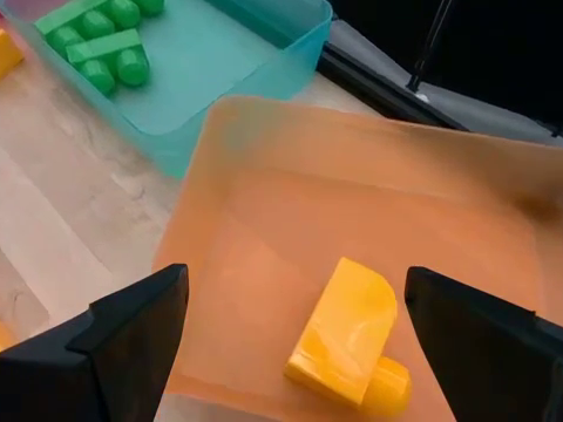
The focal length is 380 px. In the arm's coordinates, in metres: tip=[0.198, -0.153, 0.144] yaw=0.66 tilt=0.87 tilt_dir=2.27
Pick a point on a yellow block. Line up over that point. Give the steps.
Yellow block: pixel (336, 363)
Spot straight below the gripper: (296, 338)
Error right in the picture ≈ 0.018 m
Error up in the picture ≈ -0.011 m
Picture right, in the arm's axes = (cos(yaw), sin(yaw)) = (cos(0.66), sin(0.66)) = (0.790, 0.613)
Picture up, in the arm's axes = (-sin(yaw), cos(yaw)) = (-0.613, 0.790)
Move = error right × picture right + error up × picture up = 0.018 × (0.790, 0.613) + (-0.011) × (-0.613, 0.790) = (0.021, 0.002) m
Target = tip + move = (0.198, -0.153) + (0.021, 0.002) = (0.219, -0.151) m
Distance to move = √(0.021² + 0.002²) = 0.021 m
Lined up before moving (within 0.02 m)? 0.021 ≥ 0.02, so no
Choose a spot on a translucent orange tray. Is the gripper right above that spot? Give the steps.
Translucent orange tray: pixel (323, 185)
Spot straight below the gripper: (296, 338)
Error right in the picture ≈ 0.027 m
Error up in the picture ≈ 0.129 m
Picture right, in the arm's axes = (cos(yaw), sin(yaw)) = (cos(0.66), sin(0.66)) = (0.790, 0.613)
Picture up, in the arm's axes = (-sin(yaw), cos(yaw)) = (-0.613, 0.790)
Move = error right × picture right + error up × picture up = 0.027 × (0.790, 0.613) + 0.129 × (-0.613, 0.790) = (-0.058, 0.118) m
Target = tip + move = (0.198, -0.153) + (-0.058, 0.118) = (0.140, -0.035) m
Distance to move = √((-0.058)² + 0.118²) = 0.131 m
Lined up (within 0.02 m)? 0.131 ≥ 0.02, so no
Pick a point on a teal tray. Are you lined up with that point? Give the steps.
Teal tray: pixel (231, 47)
Spot straight below the gripper: (296, 338)
Error right in the picture ≈ -0.051 m
Error up in the picture ≈ 0.285 m
Picture right, in the arm's axes = (cos(yaw), sin(yaw)) = (cos(0.66), sin(0.66)) = (0.790, 0.613)
Picture up, in the arm's axes = (-sin(yaw), cos(yaw)) = (-0.613, 0.790)
Move = error right × picture right + error up × picture up = -0.051 × (0.790, 0.613) + 0.285 × (-0.613, 0.790) = (-0.215, 0.194) m
Target = tip + move = (0.198, -0.153) + (-0.215, 0.194) = (-0.017, 0.041) m
Distance to move = √((-0.215)² + 0.194²) = 0.290 m
Lined up (within 0.02 m)? 0.290 ≥ 0.02, so no
